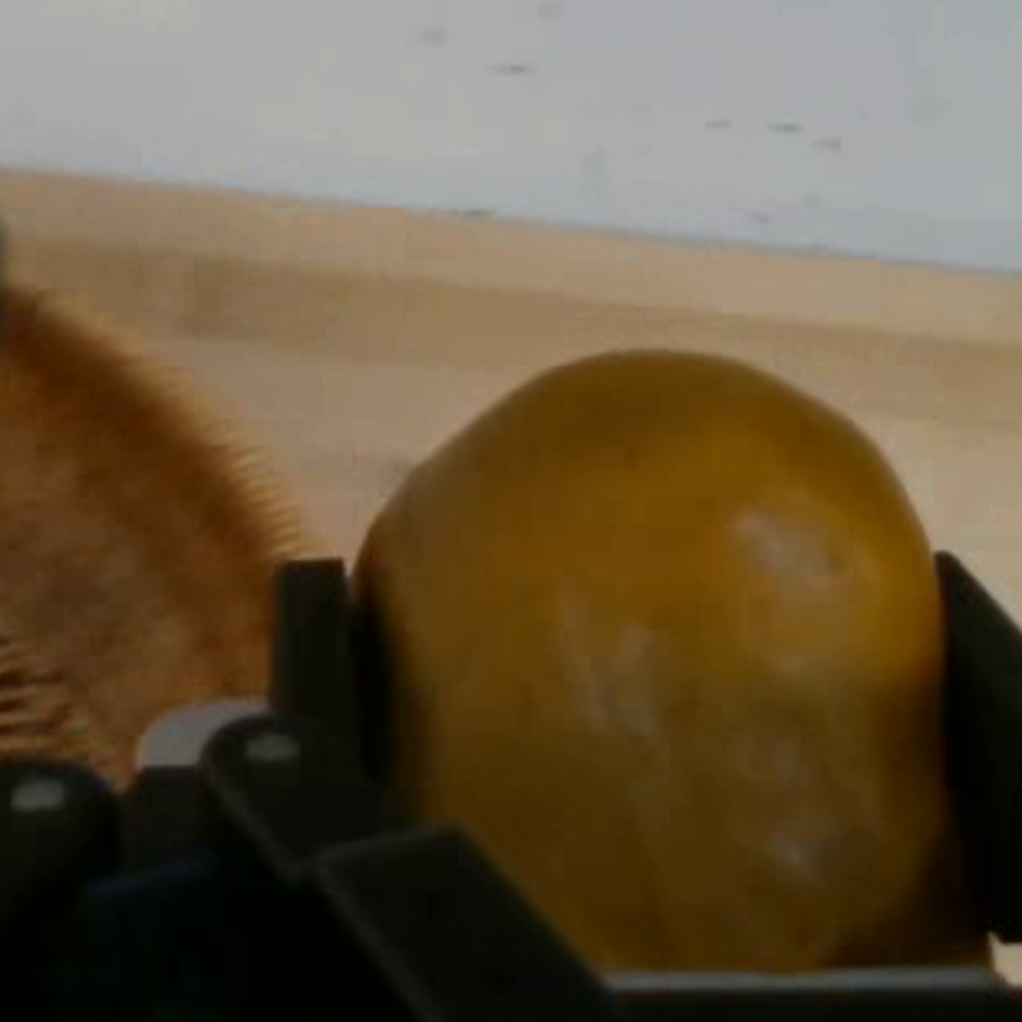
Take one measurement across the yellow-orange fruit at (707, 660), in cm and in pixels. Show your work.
Actual size: about 4.4 cm
Opposite edges: (392, 674), (942, 650)
Apparent size = sqrt((942 - 392)^2 + (674 - 650)^2) = 551 px
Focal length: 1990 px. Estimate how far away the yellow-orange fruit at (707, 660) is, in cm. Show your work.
Distance from the camera = focal length * actual size / apparent size = 1990 * 4.4 / 551 = 15.9 cm
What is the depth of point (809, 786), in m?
0.151
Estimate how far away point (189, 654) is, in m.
0.411
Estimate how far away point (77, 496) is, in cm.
42.6
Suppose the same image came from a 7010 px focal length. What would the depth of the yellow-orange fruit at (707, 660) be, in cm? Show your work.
Distance from the camera = focal length * actual size / apparent size = 7010 * 4.4 / 551 = 56.0 cm
